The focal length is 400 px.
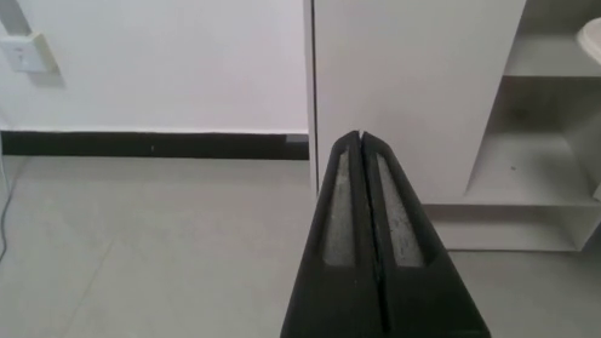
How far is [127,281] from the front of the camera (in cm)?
74.9

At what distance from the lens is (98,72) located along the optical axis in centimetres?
84.9

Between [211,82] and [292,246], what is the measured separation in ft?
1.245

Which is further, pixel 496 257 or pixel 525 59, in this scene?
pixel 496 257

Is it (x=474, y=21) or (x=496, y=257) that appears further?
(x=496, y=257)

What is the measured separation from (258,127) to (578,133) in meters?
0.646

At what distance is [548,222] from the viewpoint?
2.464 feet

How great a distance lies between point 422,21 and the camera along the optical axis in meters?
0.460

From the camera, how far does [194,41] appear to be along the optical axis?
790mm

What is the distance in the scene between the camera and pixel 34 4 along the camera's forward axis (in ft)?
2.526

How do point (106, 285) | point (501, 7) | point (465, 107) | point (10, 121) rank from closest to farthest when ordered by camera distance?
point (501, 7) < point (465, 107) < point (106, 285) < point (10, 121)

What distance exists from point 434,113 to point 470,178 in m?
0.209

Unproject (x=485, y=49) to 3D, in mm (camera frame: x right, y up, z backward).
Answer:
(231, 150, -476)

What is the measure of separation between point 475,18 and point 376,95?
0.500 feet

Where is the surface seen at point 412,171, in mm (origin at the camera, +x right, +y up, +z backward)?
(176, -4, -613)

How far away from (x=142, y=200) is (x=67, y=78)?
11.82 inches

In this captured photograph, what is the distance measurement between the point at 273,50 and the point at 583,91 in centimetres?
58.6

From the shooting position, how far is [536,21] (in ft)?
2.251

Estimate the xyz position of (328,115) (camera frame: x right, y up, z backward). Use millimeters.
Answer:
(41, 75, -556)

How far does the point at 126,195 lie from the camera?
2.931 ft

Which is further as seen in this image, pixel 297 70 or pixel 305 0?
pixel 297 70

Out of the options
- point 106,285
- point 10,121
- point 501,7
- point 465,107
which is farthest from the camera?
point 10,121

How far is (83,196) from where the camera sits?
0.898m
